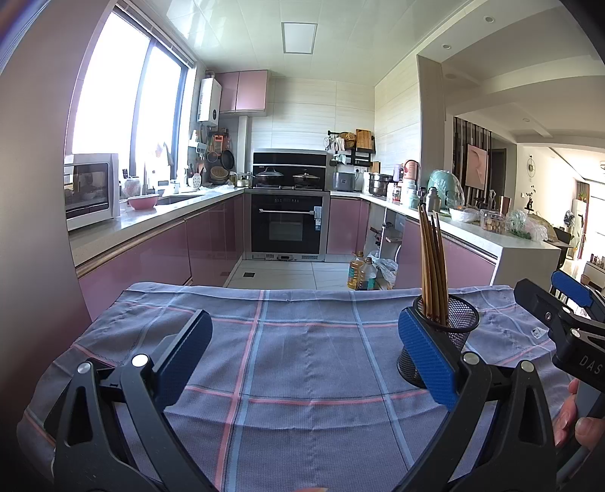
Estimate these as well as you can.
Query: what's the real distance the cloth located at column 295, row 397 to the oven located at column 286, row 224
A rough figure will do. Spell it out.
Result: two hundred thirty centimetres
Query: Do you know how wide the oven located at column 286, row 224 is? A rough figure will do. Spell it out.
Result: eighty-six centimetres
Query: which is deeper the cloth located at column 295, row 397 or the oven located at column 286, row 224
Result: the oven
